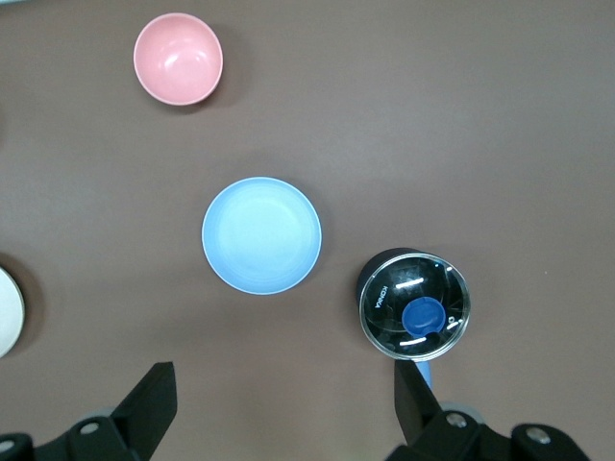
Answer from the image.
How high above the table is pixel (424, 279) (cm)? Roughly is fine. 10 centimeters
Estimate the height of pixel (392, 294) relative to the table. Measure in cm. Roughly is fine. 10 centimeters
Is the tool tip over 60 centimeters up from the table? nope
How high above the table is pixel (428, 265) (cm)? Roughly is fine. 9 centimeters
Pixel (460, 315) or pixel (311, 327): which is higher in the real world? pixel (460, 315)
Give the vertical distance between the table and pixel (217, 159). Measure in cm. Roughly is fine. 0 centimeters
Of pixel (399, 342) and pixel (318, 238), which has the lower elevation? pixel (318, 238)
